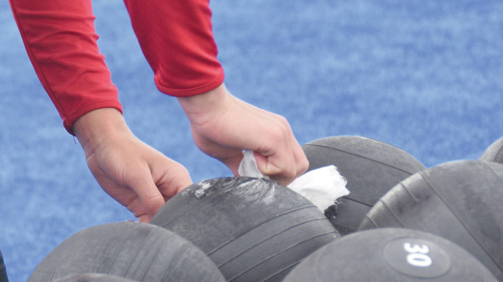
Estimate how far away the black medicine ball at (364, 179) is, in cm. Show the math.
Endpoints: (333, 226), (411, 154)
True size ≈ 20.6 cm
Size in the image = sqrt((411 - 333)^2 + (226 - 154)^2) = 106 px
Focal length ≈ 1770 px
Distance = focal length * true size / size in the image = 1770 * 20.6 / 106 = 344.0 cm
